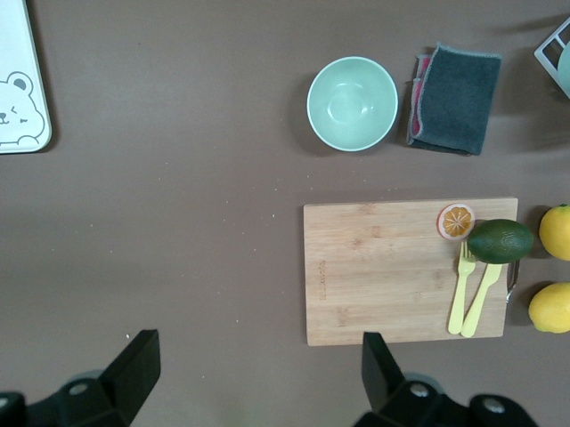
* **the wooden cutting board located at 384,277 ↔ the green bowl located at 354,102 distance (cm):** 27
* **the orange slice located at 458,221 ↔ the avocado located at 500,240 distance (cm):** 6
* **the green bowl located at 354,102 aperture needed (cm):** 12
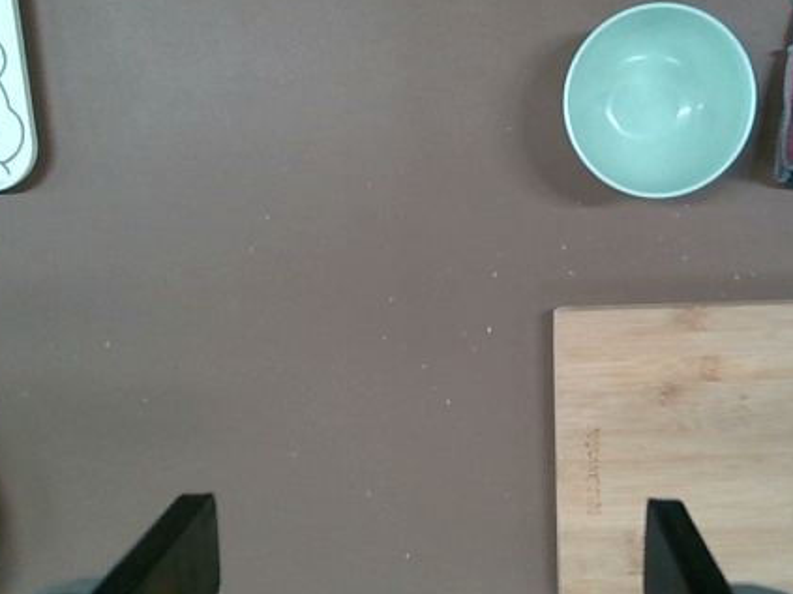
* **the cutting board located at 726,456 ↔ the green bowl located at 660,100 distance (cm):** 26
